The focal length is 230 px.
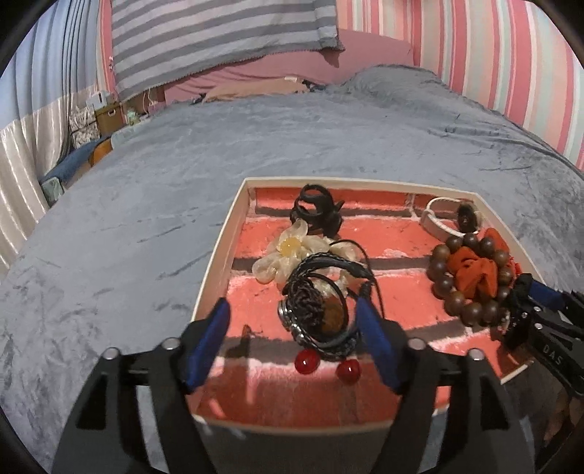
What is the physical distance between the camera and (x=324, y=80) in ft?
4.383

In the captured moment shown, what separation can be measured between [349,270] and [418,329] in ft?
0.251

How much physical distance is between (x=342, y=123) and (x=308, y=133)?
0.163 meters

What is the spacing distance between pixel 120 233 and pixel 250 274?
20.7 centimetres

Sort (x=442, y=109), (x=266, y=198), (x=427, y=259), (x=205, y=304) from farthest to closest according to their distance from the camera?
1. (x=442, y=109)
2. (x=266, y=198)
3. (x=427, y=259)
4. (x=205, y=304)

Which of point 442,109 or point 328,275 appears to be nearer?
point 328,275

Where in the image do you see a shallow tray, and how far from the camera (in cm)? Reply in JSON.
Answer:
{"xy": [218, 251], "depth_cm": 16.9}

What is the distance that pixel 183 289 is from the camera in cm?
18.0

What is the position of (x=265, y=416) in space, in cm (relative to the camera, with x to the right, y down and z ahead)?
(-1.6, 10.7, 10.4)

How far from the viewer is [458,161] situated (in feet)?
1.310

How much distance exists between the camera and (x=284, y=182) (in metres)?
0.254

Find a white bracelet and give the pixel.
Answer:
(438,222)

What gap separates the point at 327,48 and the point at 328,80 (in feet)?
0.883

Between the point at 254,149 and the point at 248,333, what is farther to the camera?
the point at 254,149

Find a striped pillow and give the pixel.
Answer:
(218, 32)

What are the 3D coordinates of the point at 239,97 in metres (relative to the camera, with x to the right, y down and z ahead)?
(-0.313, -0.834, 1.103)

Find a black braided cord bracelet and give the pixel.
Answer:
(313, 313)

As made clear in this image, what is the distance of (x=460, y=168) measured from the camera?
373 mm

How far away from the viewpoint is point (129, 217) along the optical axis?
0.874 feet

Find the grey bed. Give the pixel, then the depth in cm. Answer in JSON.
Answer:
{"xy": [145, 182], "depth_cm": 35.0}

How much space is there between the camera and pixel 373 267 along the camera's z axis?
0.194 m

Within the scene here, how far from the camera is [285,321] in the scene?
0.477 feet

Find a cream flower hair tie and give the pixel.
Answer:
(288, 255)
